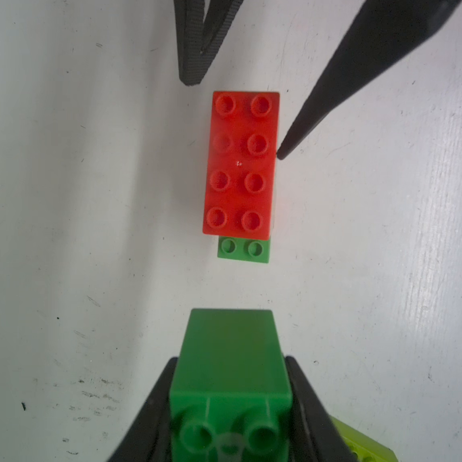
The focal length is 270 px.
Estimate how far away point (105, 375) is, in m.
0.284
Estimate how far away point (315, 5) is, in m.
0.250
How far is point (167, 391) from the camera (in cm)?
7.5
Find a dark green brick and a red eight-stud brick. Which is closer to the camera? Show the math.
Dark green brick: pixel (231, 354), depth ≈ 8.0 cm
Red eight-stud brick: pixel (241, 166), depth ≈ 11.9 cm
Depths: 8.0 < 11.9
Closer to the camera: dark green brick
